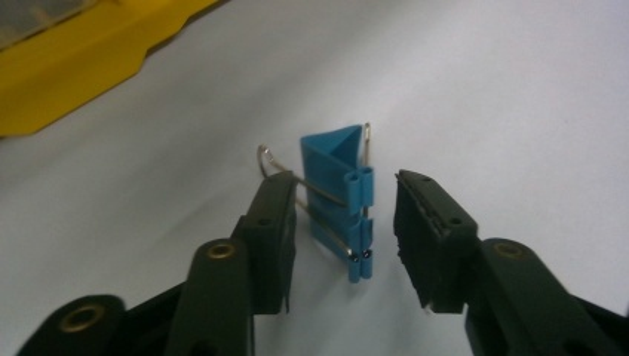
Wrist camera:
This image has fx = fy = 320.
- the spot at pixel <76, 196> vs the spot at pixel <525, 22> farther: spot at pixel <525, 22>
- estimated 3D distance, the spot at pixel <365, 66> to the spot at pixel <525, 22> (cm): 10
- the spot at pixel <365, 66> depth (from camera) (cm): 16
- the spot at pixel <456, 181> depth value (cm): 14
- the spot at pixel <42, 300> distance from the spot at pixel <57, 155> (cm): 6
